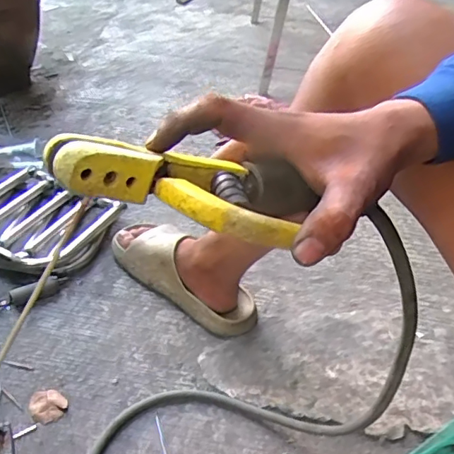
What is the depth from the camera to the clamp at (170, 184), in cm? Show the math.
Opposite edges: (42, 156), (300, 226)
Physical span across the line of sight ≈ 15.2 cm
Span in pixels = √((300 − 42)² + (226 − 156)²) = 267 px
Focal length ≈ 500 px
Distance from the camera = focal length × physical span / span in pixels = 500 × 15.2 / 267 = 28.5 cm
